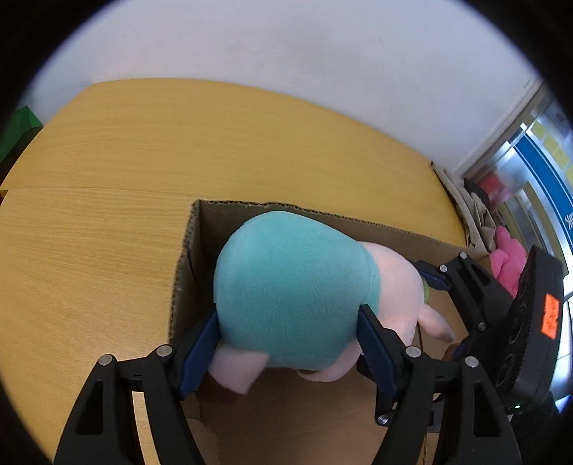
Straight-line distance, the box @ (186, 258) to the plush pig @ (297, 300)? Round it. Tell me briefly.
Straight line: 6 cm.
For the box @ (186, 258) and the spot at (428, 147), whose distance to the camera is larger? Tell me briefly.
The spot at (428, 147) is deeper.
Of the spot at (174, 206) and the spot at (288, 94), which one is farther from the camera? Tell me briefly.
It would be the spot at (288, 94).
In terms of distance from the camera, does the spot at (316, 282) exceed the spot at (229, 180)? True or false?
False
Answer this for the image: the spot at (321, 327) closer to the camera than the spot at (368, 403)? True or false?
True
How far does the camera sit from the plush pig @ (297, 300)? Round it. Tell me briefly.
Looks like 10 cm.
